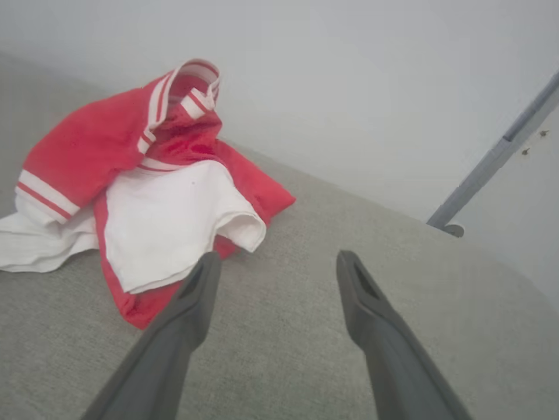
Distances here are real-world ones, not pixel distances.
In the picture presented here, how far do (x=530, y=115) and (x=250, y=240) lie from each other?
1.668ft

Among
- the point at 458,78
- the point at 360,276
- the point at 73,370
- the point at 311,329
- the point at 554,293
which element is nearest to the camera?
the point at 360,276

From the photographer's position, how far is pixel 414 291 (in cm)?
28.5

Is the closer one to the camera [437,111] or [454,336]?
[454,336]

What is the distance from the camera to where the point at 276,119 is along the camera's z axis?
530 mm

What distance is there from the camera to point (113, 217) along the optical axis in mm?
206

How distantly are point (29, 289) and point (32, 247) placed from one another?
0.032 meters

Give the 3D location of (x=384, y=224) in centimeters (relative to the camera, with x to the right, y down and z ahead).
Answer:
(12.6, 1.8, 35.1)

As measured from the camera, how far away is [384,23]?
40.4cm

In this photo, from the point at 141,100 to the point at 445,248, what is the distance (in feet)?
1.209

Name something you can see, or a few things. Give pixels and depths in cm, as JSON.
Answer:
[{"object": "garment", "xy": [144, 192], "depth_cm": 22.0}]

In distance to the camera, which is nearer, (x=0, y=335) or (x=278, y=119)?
(x=0, y=335)

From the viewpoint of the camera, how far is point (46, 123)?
322mm

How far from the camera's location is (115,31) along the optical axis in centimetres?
50.3

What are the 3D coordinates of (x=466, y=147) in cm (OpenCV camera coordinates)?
(31.0, -10.3, 47.8)

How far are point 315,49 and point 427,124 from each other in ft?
0.713

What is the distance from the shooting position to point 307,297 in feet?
0.796

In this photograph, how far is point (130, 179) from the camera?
22.5 centimetres
